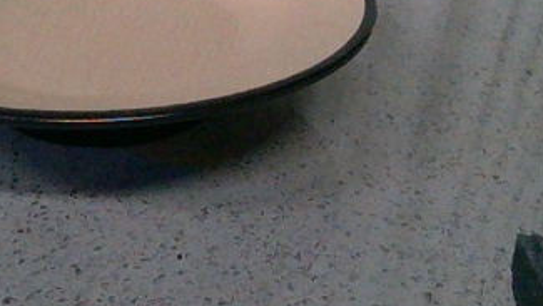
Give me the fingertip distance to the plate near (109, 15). The fingertips are 23.0 centimeters from the plate near (109, 15).
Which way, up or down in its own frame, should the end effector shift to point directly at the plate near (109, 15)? To aim directly at the plate near (109, 15), the end effector must shift, in its own frame, down.
